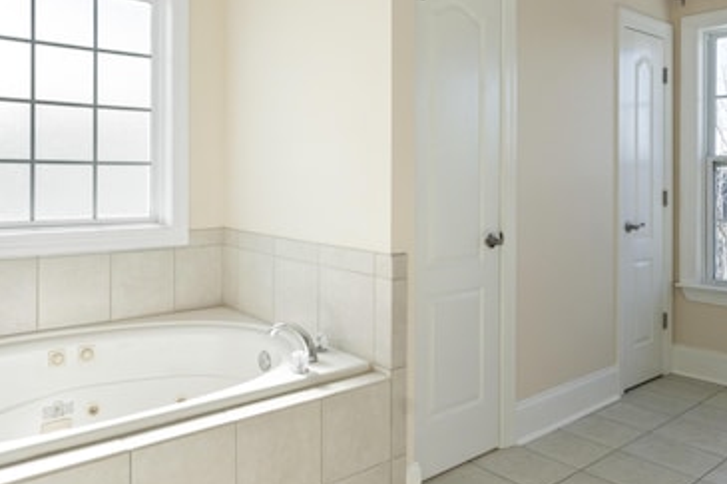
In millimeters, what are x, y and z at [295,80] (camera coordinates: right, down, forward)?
(-297, -699, 2378)

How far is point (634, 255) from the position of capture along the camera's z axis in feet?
12.1

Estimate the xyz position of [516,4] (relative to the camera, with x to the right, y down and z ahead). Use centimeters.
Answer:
(70, -112, 271)

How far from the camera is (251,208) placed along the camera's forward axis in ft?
8.88

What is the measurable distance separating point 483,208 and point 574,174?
0.78 meters

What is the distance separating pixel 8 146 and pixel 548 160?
8.40 feet

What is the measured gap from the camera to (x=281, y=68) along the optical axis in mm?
2442

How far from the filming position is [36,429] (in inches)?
84.5

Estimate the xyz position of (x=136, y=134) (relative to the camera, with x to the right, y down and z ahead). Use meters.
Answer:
(-1.14, -0.54, 2.67)

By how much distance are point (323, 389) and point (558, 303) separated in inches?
62.7

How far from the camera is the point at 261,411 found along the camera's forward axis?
1.80 metres

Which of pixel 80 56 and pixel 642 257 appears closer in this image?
pixel 80 56

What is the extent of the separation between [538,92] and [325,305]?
4.97ft

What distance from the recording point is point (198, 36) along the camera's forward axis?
8.83 feet

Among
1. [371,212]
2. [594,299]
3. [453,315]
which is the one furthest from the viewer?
[594,299]

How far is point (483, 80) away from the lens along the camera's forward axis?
2597mm

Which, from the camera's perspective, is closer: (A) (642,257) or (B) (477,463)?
(B) (477,463)

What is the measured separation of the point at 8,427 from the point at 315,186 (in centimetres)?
152

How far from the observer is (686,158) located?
396 centimetres

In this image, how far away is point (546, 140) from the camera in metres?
2.97

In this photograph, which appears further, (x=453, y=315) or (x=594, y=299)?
(x=594, y=299)

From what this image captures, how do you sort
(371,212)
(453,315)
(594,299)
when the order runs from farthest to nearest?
(594,299) > (453,315) > (371,212)

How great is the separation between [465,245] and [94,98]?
185 cm
